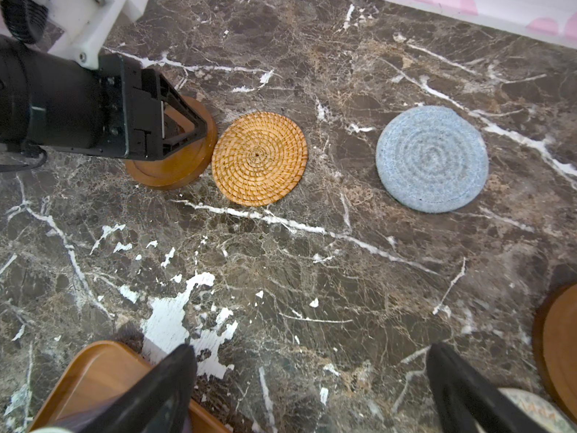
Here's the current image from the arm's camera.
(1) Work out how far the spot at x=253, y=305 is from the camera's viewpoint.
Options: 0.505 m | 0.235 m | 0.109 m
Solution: 0.235 m
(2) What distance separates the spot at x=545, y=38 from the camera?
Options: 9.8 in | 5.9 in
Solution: 9.8 in
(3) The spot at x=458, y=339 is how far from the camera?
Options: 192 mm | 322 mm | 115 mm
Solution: 192 mm
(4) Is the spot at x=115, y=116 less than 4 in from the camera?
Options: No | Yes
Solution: No
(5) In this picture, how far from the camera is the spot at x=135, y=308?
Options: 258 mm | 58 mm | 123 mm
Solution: 258 mm
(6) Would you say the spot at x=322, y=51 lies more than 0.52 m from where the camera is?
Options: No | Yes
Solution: No
